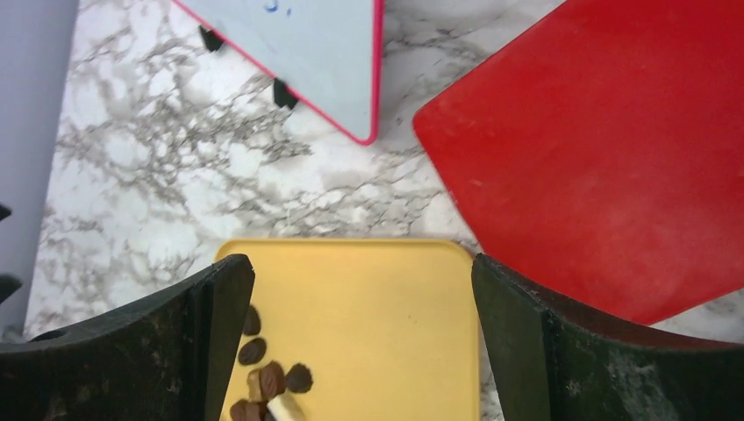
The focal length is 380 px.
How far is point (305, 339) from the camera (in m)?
0.40
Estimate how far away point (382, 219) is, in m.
0.37
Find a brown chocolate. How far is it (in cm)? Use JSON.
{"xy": [272, 373], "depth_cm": 39.8}
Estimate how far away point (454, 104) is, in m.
0.27
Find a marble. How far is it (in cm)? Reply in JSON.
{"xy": [192, 167], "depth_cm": 49.7}
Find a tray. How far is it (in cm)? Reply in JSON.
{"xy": [362, 302], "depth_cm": 37.0}
